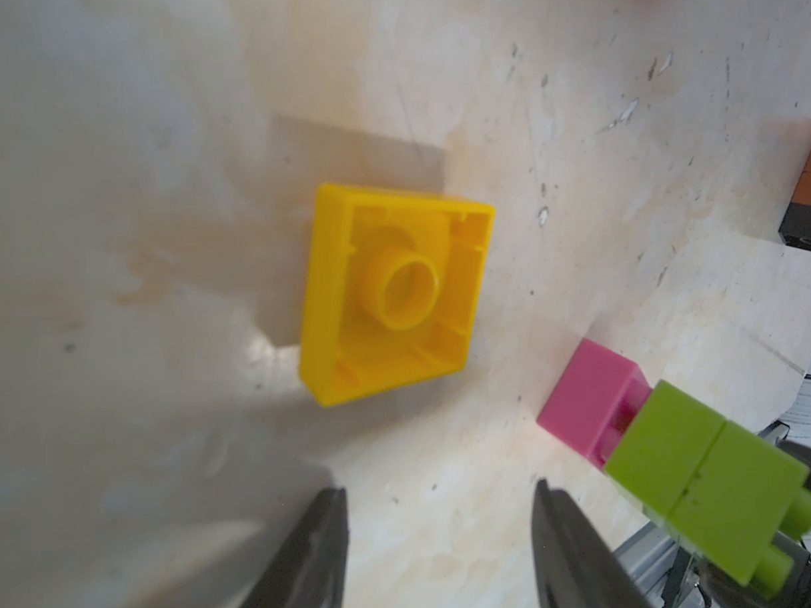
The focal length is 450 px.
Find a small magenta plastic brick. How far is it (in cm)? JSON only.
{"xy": [599, 393], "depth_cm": 13.8}
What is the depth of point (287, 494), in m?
0.09
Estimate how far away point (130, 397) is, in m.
0.06
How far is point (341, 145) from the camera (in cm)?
7.4
